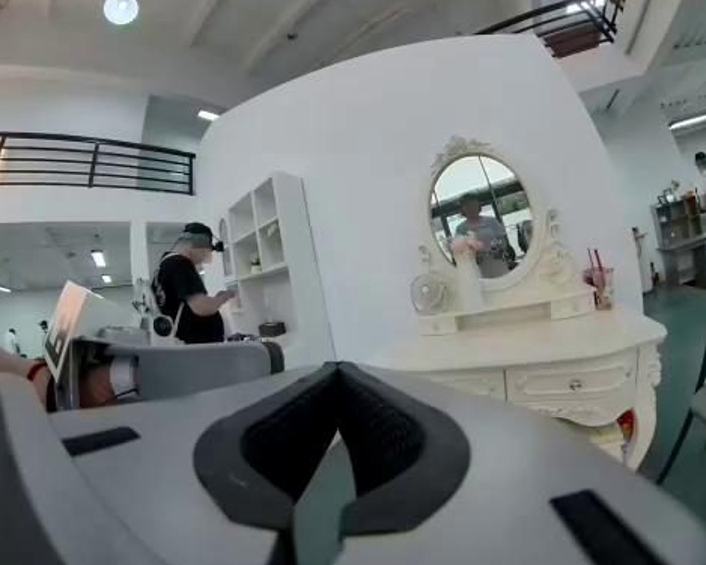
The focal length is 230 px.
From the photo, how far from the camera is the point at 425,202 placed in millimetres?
1044

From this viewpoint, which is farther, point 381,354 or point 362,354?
point 362,354

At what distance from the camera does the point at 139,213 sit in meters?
2.177

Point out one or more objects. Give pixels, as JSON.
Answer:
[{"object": "small round knob", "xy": [574, 383]}]

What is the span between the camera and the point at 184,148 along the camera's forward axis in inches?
113.95

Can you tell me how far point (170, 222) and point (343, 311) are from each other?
2855mm

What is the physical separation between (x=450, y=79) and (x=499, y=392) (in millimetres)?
1399

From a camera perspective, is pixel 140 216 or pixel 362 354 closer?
pixel 362 354

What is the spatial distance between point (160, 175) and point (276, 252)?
9.559 ft

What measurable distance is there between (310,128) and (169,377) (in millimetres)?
1781

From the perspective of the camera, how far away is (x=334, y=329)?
1.524 m

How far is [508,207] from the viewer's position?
0.874 m

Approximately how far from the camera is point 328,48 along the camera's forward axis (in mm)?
3053

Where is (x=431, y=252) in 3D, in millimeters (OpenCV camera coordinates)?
(380, -140, 1069)

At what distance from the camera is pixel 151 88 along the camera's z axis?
2146 millimetres

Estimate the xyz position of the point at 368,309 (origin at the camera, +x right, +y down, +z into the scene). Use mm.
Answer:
(90, 162, 1355)

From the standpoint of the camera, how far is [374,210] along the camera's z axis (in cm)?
124.4

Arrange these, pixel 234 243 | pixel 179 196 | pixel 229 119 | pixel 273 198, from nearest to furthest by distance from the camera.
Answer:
pixel 273 198 < pixel 234 243 < pixel 229 119 < pixel 179 196
